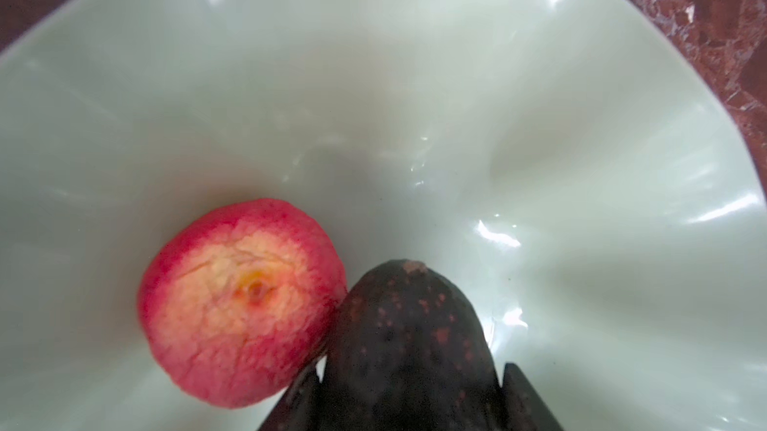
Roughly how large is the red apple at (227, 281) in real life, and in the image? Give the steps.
Actual size ≈ 4.5 cm
Edge pixels: (183, 230), (301, 367)
Size in pixels = √((301 - 183)² + (367 - 230)²) = 181 px
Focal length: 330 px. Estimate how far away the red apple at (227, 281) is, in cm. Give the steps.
Depth = focal length × actual size / size in pixels = 330 × 4.5 / 181 = 8.2 cm
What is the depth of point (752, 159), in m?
0.159
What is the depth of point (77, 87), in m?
0.063
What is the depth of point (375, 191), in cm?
12.6
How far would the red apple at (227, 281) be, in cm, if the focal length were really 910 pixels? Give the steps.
Depth = focal length × actual size / size in pixels = 910 × 4.5 / 181 = 22.6 cm
